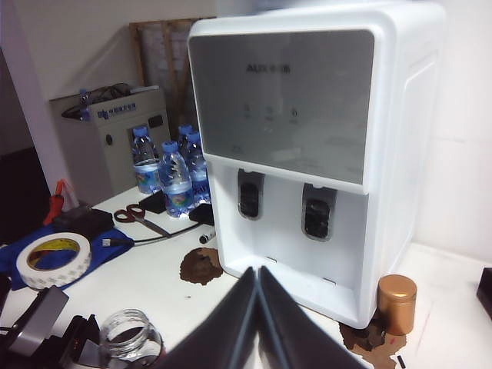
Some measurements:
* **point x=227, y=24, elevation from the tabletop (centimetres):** 38.2
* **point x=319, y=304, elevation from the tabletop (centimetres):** 1.8
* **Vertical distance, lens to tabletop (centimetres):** 40.2
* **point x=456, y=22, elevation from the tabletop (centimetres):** 35.9
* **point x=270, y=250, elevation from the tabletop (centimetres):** 4.1
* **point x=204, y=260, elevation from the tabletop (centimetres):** 0.0
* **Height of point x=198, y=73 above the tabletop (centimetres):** 32.9
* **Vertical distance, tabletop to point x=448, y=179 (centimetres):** 12.8
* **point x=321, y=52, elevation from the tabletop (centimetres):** 35.5
